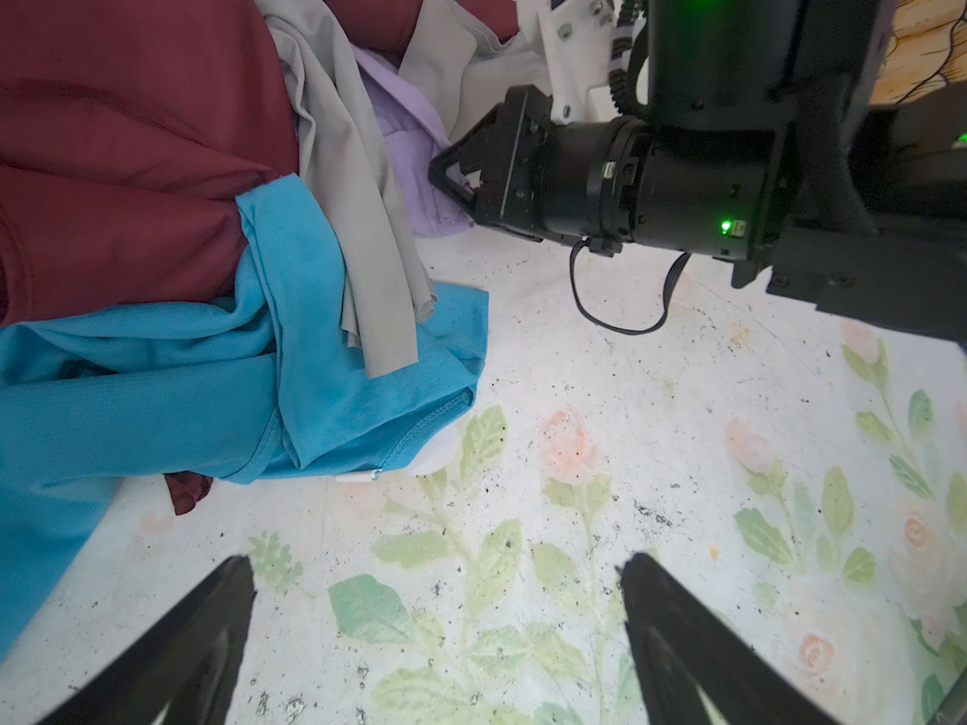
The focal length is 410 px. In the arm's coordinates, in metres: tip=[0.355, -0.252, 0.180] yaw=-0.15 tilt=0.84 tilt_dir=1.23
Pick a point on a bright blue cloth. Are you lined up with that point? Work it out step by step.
Bright blue cloth: at (62, 408)
Going straight down, the gripper lands at: (380, 539)
Error right in the picture ≈ -0.129 m
Error up in the picture ≈ 0.049 m
Picture right, in the arm's axes = (cos(yaw), sin(yaw)) = (cos(-0.15), sin(-0.15)) = (0.989, -0.149)
Picture up, in the arm's axes = (-sin(yaw), cos(yaw)) = (0.149, 0.989)
Move = error right · picture right + error up · picture up = -0.129 · (0.989, -0.149) + 0.049 · (0.149, 0.989) = (-0.120, 0.068) m
Goal = tip + move = (0.355, -0.252) + (-0.120, 0.068) = (0.235, -0.184) m
Length of the move = √((-0.120)² + 0.068²) = 0.138 m
Lined up (within 0.02 m)? 0.138 ≥ 0.02, so no
